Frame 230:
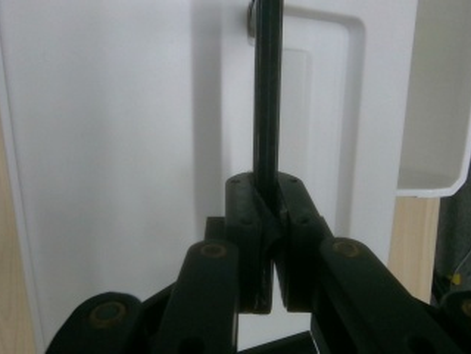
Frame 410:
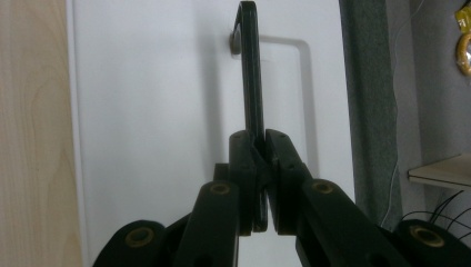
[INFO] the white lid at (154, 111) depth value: 10.8 in
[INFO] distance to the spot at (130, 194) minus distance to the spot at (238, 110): -1.9 in
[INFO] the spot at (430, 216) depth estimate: 65.9 in
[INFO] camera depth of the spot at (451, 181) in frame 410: 56.8 in
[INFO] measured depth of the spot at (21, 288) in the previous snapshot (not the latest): 12.2 in
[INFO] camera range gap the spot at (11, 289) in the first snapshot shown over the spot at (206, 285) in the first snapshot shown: 9.6 in
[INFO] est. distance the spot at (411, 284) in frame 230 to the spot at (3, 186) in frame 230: 21.0 in
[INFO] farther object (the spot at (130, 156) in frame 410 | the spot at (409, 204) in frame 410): the spot at (409, 204) in frame 410
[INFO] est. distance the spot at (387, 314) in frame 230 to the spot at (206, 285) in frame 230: 1.3 in
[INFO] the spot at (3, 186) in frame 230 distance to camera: 11.5 in
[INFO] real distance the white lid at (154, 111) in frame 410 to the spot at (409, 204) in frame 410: 75.5 in
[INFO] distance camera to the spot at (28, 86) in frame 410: 9.1 in
